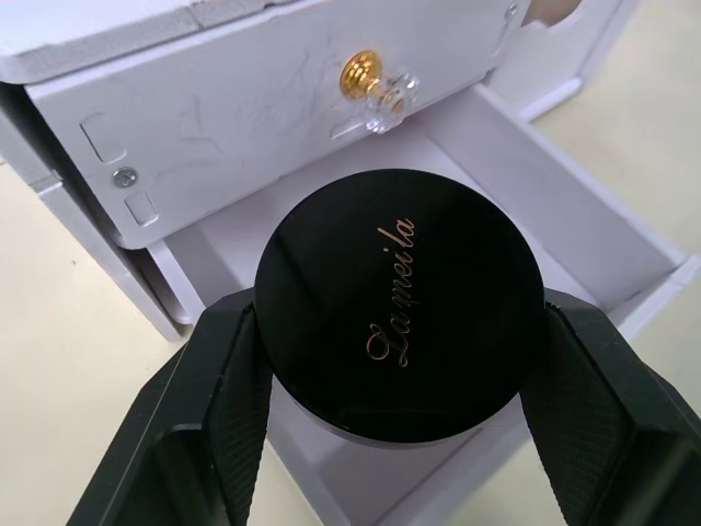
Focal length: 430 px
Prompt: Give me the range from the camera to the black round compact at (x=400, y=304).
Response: ~77 millimetres

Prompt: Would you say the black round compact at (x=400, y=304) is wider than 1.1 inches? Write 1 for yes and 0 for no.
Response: 1

